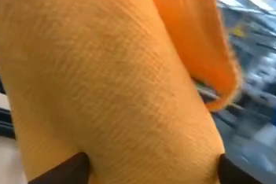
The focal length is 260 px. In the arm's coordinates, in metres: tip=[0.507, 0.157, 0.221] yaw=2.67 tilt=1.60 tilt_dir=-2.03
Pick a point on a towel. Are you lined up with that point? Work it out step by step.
Towel: pixel (112, 111)
Where the gripper would land if lowered vertically: (155, 162)
Error right in the image: about -0.025 m
Error up in the image: about -0.010 m, ignoring height (the point only appears above the landing spot because of the viewpoint)
Image right, in the arm's axes = (cos(yaw), sin(yaw)) = (cos(2.67), sin(2.67)) = (-0.891, 0.454)
Image up, in the arm's axes = (-sin(yaw), cos(yaw)) = (-0.454, -0.891)
Move = error right * image right + error up * image up = -0.025 * (-0.891, 0.454) + (-0.010) * (-0.454, -0.891) = (0.027, -0.002) m
Goal = tip + move = (0.507, 0.157) + (0.027, -0.002) = (0.534, 0.155) m
Length of the move = sqrt(0.027^2 + (-0.002)^2) = 0.027 m
Lined up (within 0.02 m)? 0.027 >= 0.02, so no
